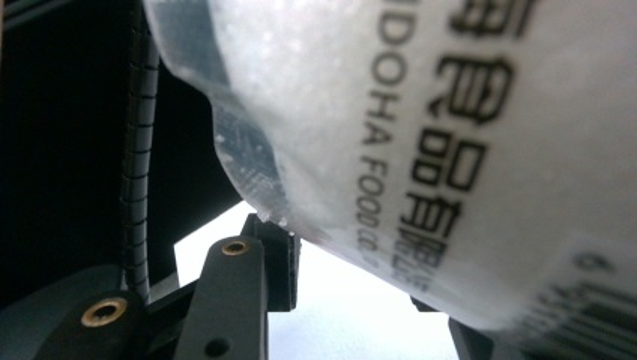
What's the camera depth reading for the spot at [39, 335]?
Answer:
From where the picture was taken, the spot at [39, 335] is about 22.7 cm away.
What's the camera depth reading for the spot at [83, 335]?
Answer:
From where the picture was taken, the spot at [83, 335] is about 7.1 cm away.
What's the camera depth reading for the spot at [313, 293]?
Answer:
From where the picture was taken, the spot at [313, 293] is about 27.9 cm away.
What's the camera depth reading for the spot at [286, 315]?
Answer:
From where the picture was taken, the spot at [286, 315] is about 27.2 cm away.
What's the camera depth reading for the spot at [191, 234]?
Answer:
From where the picture was taken, the spot at [191, 234] is about 42.5 cm away.
